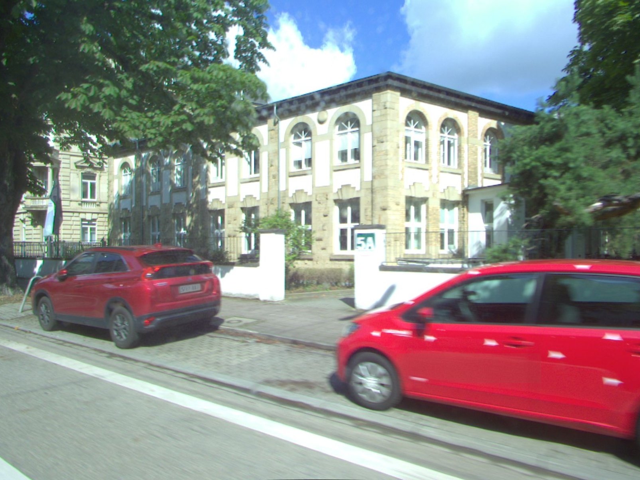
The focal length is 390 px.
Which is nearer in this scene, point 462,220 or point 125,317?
point 125,317

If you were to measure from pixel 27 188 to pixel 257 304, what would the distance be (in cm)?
834

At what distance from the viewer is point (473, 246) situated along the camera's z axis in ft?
57.2

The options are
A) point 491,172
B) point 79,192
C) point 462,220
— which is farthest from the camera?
point 79,192

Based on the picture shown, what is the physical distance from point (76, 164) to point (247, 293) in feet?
98.3

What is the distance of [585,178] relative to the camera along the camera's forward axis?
9.93 metres

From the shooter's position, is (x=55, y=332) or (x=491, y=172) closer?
(x=55, y=332)

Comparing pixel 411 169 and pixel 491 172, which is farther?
pixel 491 172

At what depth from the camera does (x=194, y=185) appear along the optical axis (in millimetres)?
21733

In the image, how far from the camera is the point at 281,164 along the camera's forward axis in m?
18.5

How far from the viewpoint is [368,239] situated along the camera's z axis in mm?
9121

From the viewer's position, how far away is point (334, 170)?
17.0 metres

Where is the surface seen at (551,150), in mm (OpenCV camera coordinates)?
(6615, -2458, 11404)

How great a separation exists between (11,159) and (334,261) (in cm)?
1149

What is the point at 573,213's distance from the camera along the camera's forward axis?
8.77 m

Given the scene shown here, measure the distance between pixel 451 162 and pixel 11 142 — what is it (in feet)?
53.7

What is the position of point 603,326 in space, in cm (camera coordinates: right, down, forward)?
(297, 87, 415)

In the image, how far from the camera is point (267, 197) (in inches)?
746

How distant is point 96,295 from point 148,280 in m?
1.26

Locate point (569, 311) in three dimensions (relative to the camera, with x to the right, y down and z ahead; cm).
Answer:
(207, 57, 328)

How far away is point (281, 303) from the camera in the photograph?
10.6 meters

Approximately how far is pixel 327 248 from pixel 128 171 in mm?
16882

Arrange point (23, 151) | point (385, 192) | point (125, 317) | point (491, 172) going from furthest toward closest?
1. point (491, 172)
2. point (385, 192)
3. point (23, 151)
4. point (125, 317)
